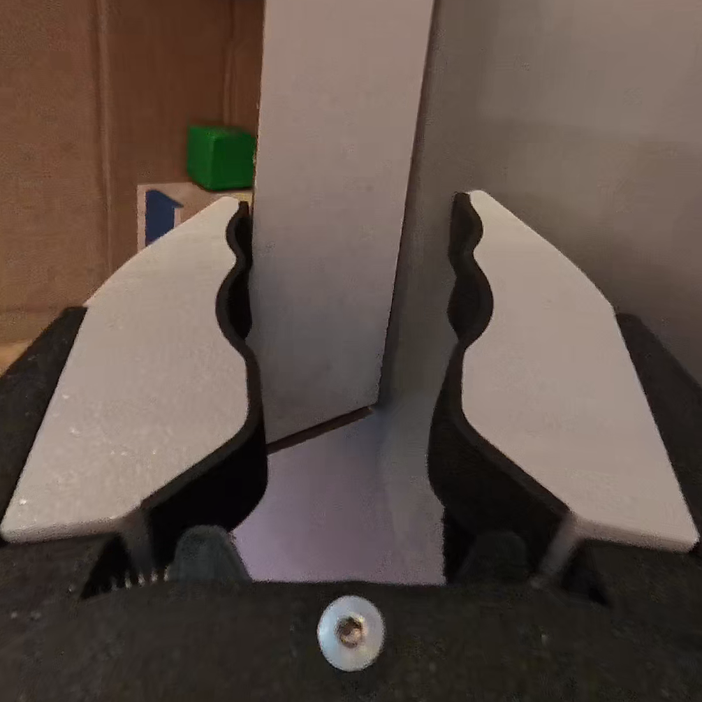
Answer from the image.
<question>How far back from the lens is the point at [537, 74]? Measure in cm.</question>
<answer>Around 11.7 centimeters.</answer>
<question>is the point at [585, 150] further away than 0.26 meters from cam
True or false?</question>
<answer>False.</answer>
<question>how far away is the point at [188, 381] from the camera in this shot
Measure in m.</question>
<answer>Around 0.081 meters.</answer>
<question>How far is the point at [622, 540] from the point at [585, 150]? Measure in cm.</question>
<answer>Around 8.2 centimeters.</answer>
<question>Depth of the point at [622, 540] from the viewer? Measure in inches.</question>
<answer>Around 2.6 inches.</answer>
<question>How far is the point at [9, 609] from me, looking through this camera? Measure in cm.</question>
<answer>Around 6.1 centimeters.</answer>
